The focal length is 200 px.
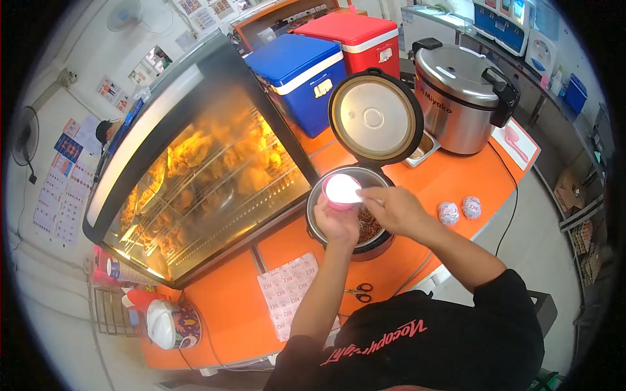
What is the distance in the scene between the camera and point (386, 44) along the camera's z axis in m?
0.640

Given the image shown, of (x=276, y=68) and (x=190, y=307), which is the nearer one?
(x=276, y=68)

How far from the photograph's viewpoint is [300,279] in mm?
703

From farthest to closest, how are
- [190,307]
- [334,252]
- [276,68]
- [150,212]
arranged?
[190,307], [276,68], [150,212], [334,252]

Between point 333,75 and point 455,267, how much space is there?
756 millimetres

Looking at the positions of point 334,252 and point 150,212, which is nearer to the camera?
point 334,252

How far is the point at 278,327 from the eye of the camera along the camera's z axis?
0.646 m

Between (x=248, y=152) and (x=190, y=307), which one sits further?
(x=190, y=307)

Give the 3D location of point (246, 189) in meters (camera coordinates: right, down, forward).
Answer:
(-0.243, -0.041, 0.701)

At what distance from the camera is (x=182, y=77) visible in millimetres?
324

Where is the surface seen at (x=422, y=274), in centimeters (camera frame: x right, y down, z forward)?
(36.8, 24.8, 56.9)

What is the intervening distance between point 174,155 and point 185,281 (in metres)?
0.586

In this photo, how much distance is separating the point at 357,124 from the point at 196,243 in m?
0.795

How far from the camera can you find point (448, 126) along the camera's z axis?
592 millimetres

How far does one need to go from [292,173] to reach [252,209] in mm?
202

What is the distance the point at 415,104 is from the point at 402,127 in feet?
0.246

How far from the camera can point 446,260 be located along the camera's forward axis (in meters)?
0.290

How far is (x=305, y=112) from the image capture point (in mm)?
781

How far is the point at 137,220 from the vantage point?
1.809 ft

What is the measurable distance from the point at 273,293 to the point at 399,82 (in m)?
0.797

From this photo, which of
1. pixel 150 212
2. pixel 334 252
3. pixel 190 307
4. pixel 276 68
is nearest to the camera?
pixel 334 252

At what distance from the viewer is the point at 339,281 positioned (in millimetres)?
394

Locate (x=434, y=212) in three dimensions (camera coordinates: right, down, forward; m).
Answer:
(0.520, 0.049, 0.748)
